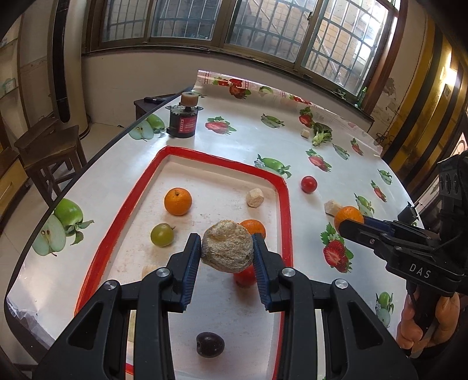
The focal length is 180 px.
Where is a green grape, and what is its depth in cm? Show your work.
Location: (161, 234)
Edge pixels: (157, 224), (166, 245)
Size in pixels = √((166 - 157)² + (245 - 224)²) = 23 px
True size ≈ 2.5 cm
Depth = focal length × true size / size in pixels = 180 × 2.5 / 23 = 19.6 cm
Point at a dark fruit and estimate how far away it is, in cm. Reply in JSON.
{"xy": [210, 345], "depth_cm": 11.8}
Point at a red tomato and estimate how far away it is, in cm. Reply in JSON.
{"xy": [307, 184], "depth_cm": 31.0}
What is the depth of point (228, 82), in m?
0.476
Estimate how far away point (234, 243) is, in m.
0.109
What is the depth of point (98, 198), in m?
0.210
